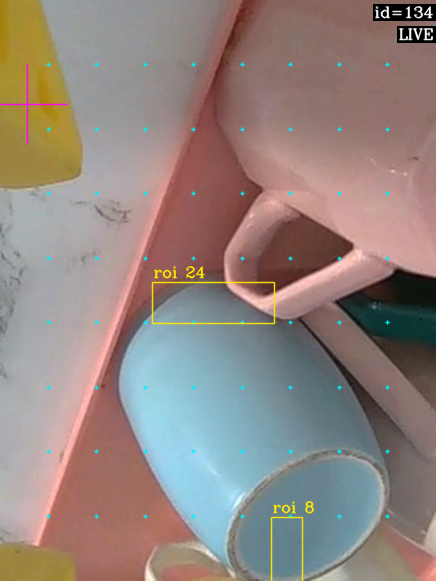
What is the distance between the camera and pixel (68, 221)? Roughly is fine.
That's 25 cm.
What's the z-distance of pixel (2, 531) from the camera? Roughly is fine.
30 cm, roughly.
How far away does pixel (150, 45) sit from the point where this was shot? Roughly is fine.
Depth: 24 cm.
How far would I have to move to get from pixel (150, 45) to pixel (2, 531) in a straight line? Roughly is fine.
Straight line: 21 cm.
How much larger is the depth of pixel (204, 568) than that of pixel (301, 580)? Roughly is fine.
The gap is 6 cm.
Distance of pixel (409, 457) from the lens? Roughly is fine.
Close to 24 cm.
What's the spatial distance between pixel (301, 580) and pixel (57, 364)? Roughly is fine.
It's about 13 cm.
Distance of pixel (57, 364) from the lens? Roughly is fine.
That's 27 cm.
